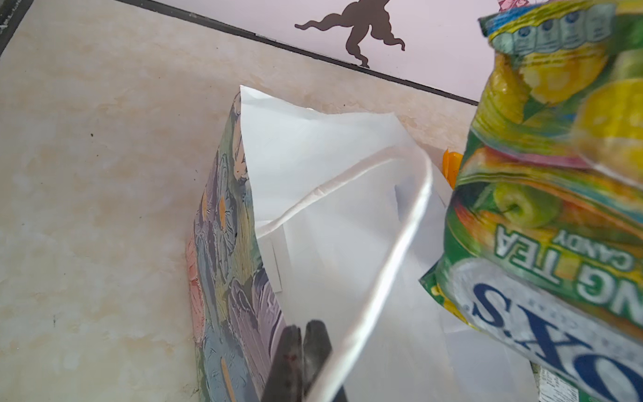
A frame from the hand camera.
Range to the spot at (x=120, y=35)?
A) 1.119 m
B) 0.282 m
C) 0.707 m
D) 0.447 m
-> D)
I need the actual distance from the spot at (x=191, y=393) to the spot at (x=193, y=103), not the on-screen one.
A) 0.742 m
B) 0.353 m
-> B)
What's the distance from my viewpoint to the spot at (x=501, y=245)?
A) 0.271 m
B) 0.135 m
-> B)
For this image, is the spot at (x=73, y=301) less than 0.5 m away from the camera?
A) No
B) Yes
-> B)
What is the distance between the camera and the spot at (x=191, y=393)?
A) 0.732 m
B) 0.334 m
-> B)
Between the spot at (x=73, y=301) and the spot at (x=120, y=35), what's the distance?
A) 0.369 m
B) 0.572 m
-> A)
